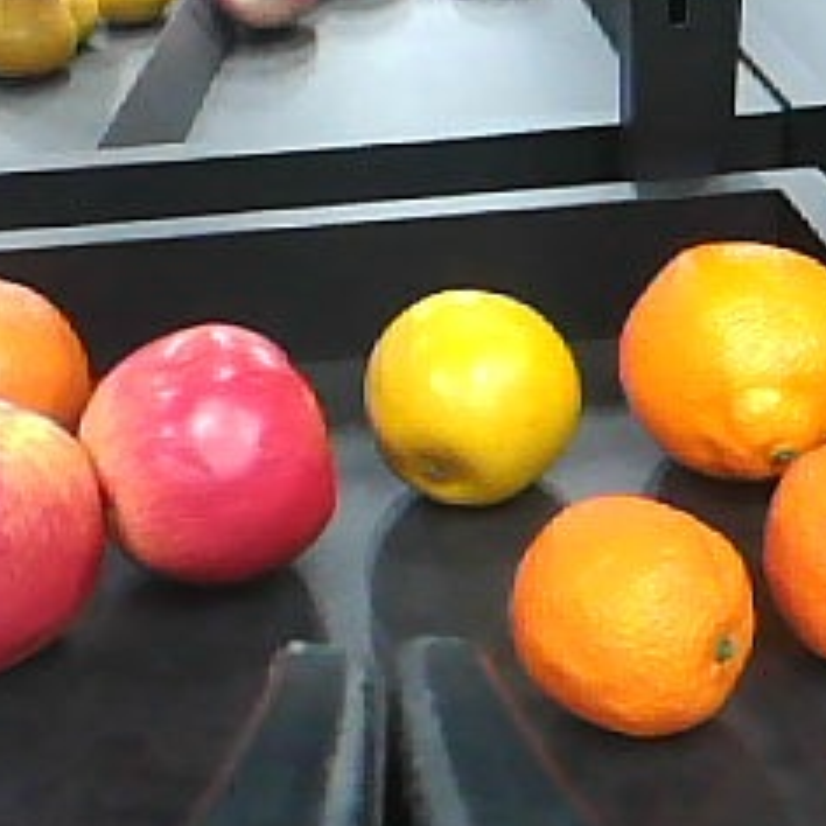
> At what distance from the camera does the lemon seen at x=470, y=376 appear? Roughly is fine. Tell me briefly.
Approximately 66 cm.
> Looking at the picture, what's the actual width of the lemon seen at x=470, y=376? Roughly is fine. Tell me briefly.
roughly 8 cm
